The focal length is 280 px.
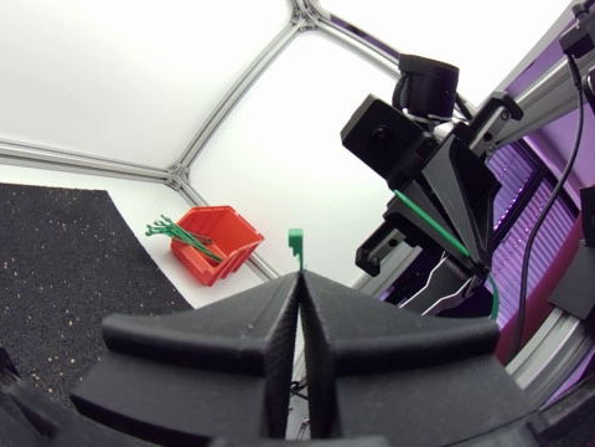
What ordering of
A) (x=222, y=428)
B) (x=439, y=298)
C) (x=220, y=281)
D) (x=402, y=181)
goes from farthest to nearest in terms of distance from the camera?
(x=220, y=281)
(x=439, y=298)
(x=402, y=181)
(x=222, y=428)

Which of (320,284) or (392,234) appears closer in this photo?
(320,284)

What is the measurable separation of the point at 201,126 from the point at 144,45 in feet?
1.34

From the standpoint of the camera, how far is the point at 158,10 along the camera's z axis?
440 mm

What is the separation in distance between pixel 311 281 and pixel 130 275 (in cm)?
47.3

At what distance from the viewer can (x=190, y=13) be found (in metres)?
0.51

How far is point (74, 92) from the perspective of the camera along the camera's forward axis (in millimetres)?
425

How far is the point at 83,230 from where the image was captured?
0.42m

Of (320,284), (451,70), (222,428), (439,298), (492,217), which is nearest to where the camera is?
(222,428)

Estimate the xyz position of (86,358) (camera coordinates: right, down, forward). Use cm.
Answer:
(-26.9, 17.9, 25.4)

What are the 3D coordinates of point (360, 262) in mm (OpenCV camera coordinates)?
(47, 30, 208)

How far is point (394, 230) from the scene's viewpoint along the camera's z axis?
0.19m

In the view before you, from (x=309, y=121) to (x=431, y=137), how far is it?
71.8 centimetres

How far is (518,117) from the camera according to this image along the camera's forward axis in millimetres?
129

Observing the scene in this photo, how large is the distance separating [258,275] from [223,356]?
83.6 cm

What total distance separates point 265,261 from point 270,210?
16.3 cm

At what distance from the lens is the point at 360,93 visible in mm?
788

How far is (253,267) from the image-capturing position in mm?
867

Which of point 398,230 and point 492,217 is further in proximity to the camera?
point 398,230

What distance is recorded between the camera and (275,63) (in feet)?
2.79

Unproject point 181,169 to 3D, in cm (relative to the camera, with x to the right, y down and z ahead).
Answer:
(-40.5, -18.3, 91.1)

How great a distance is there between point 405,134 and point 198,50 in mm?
707

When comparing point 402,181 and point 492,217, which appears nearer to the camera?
point 492,217
